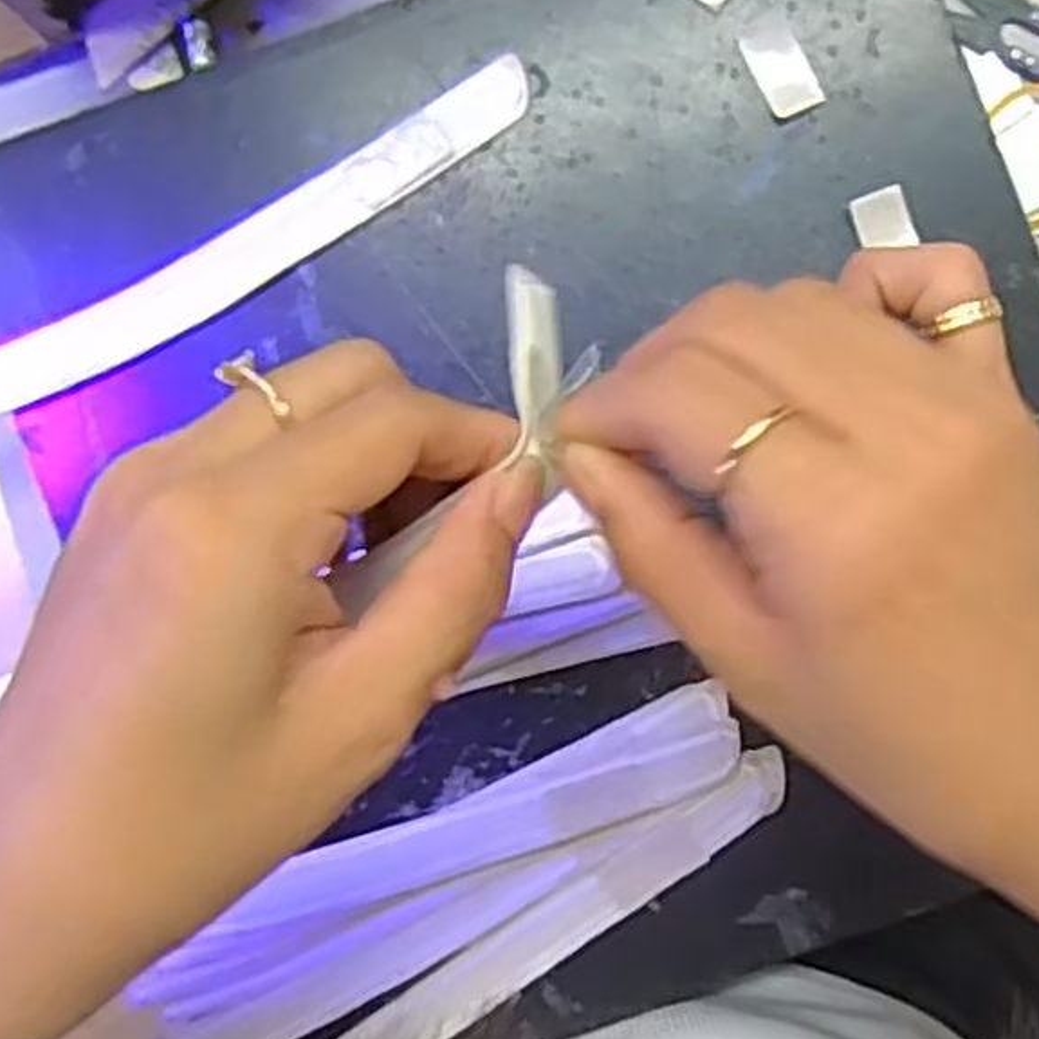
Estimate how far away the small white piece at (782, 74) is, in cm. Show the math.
Endpoints: (759, 17), (809, 113)
Actual size: about 3.2 cm
Apparent size = sqrt((809 - 759)^2 + (113 - 17)^2) = 108 px
Focal length: about 1170 px
Depth = focal length * actual size / apparent size = 1170 * 3.2 / 108 = 34.7 cm
